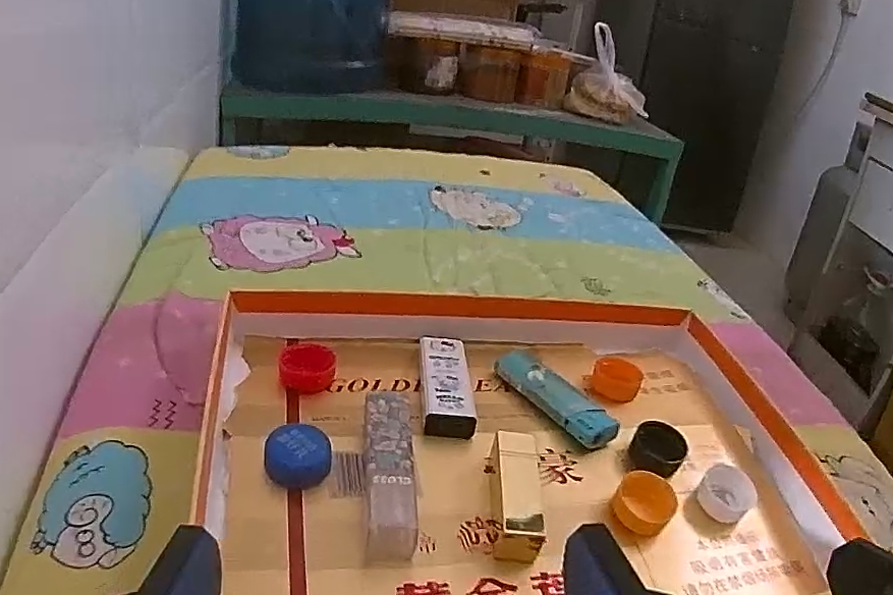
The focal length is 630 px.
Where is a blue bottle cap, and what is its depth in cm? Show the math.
Location: (298, 456)
Edges: (264, 456), (332, 456)
Apparent size = 332 - 264 = 68 px
Actual size: about 3.0 cm
Depth = focal length * actual size / apparent size = 630 * 3.0 / 68 = 27.8 cm
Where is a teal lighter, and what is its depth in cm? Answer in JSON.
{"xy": [518, 369], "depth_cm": 34.2}
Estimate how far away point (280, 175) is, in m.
0.61
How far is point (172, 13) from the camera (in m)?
0.50
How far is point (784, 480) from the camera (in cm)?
29.2
